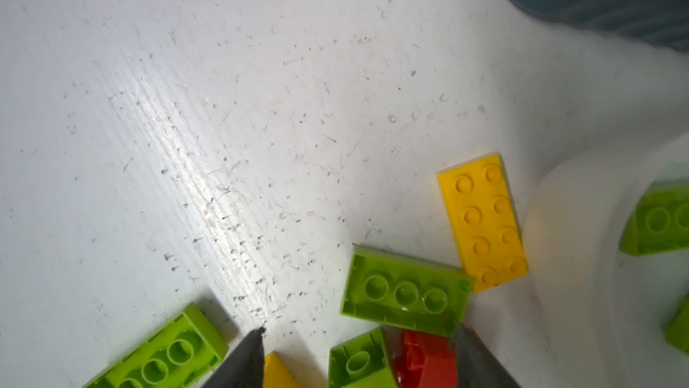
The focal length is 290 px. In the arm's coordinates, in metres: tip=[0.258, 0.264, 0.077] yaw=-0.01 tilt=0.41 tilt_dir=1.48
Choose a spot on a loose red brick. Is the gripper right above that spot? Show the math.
Loose red brick: at (432, 386)
Spot straight below the gripper: (354, 275)
Gap right in the picture ≈ 0.036 m
Gap up in the picture ≈ -0.045 m
Picture right, in the arm's axes = (cos(yaw), sin(yaw)) = (cos(-0.01), sin(-0.01)) = (1.000, -0.010)
Picture up, in the arm's axes = (-sin(yaw), cos(yaw)) = (0.010, 1.000)
Move = gap right × picture right + gap up × picture up = 0.036 × (1.000, -0.010) + (-0.045) × (0.010, 1.000) = (0.036, -0.045) m
Target = tip + move = (0.258, 0.264) + (0.036, -0.045) = (0.294, 0.219) m
Length of the move = √(0.036² + (-0.045)²) = 0.058 m
Lined up (within 0.02 m)? 0.058 ≥ 0.02, so no
